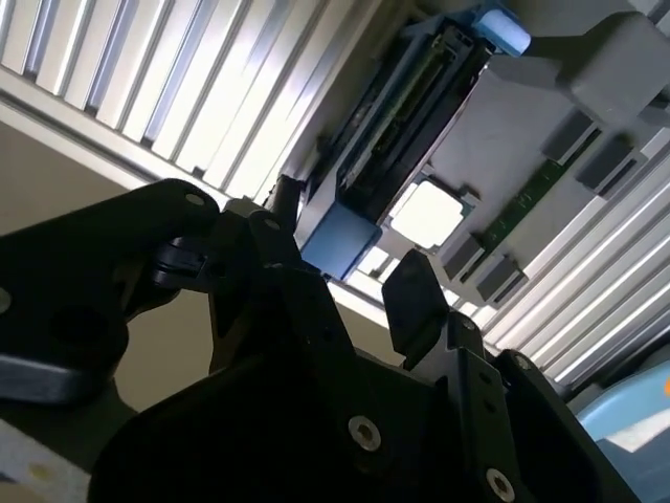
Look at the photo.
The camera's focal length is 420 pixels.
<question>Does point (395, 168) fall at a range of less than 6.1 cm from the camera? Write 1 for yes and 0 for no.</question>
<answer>0</answer>
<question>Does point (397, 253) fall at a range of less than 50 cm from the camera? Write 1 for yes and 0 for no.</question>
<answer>1</answer>
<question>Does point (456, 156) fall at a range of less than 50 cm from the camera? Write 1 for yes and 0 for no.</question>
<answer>1</answer>
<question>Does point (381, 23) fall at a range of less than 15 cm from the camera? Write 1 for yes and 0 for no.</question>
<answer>0</answer>
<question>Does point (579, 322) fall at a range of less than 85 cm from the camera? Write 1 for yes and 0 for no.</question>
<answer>1</answer>
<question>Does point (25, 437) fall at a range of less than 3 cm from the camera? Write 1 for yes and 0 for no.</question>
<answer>0</answer>
